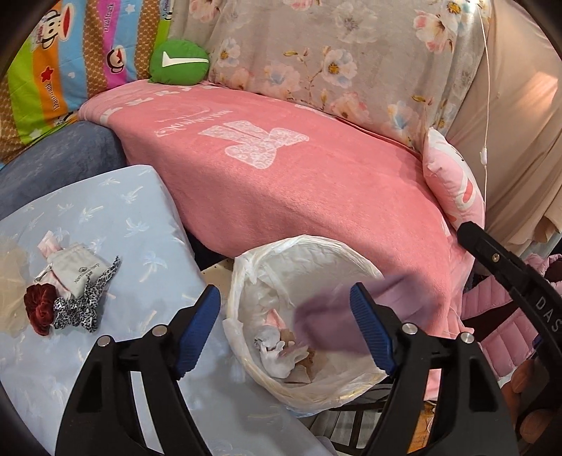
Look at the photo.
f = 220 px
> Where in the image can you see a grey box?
No grey box in this image.
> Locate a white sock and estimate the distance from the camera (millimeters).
x=276, y=354, 395mm
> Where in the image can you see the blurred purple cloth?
x=330, y=323
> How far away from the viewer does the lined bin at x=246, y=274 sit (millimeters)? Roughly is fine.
270mm.
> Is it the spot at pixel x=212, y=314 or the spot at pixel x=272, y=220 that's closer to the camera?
The spot at pixel x=212, y=314.
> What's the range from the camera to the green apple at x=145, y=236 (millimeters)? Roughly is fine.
Not visible.
